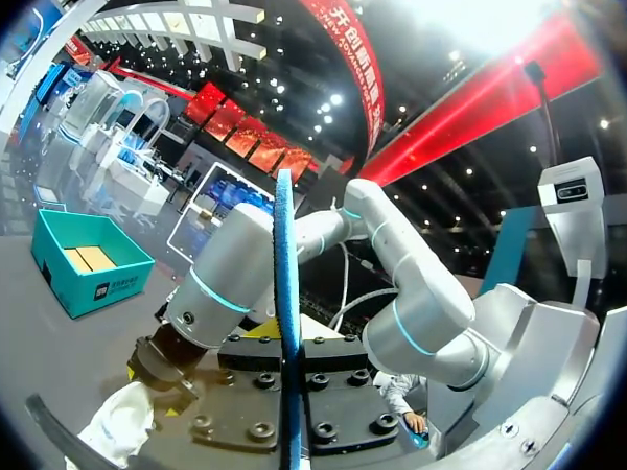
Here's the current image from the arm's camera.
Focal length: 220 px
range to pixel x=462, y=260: 19.8 feet
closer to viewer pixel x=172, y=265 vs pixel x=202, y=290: Pixel x=202, y=290
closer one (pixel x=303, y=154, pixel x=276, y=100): Pixel x=276, y=100
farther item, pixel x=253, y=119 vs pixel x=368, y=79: Pixel x=253, y=119
